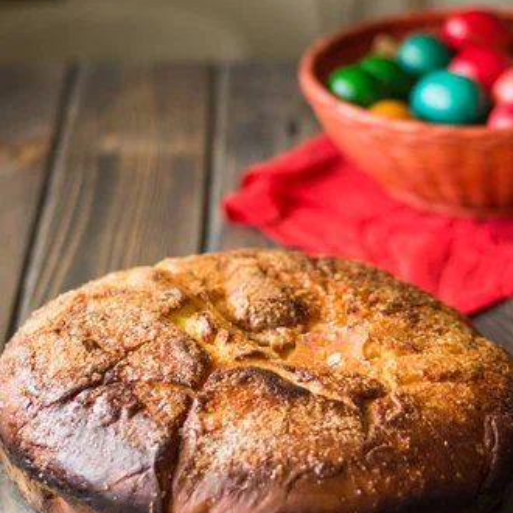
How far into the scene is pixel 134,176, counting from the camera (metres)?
Around 1.34 m
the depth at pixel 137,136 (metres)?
Around 1.41 m
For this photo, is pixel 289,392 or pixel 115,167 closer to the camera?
Pixel 289,392
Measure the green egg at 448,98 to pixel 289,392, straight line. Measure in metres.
Around 0.38 m
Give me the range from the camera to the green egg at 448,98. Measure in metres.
Around 1.28 m
